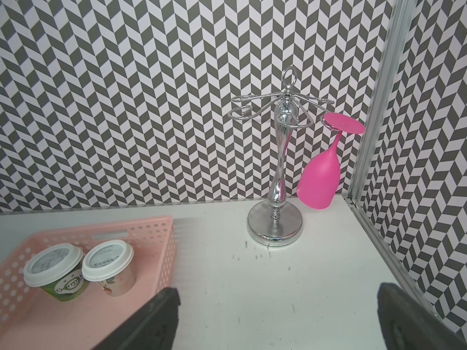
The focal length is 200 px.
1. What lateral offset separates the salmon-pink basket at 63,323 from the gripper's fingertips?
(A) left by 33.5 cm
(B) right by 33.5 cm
(A)
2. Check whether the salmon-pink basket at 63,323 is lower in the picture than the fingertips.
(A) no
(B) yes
(B)
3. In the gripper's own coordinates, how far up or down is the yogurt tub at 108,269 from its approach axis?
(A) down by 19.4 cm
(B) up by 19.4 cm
(A)
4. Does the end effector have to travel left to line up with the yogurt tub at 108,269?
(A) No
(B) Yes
(B)
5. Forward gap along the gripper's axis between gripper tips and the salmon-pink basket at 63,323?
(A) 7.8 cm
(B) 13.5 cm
(B)
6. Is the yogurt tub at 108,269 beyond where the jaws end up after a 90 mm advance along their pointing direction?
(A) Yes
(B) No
(A)
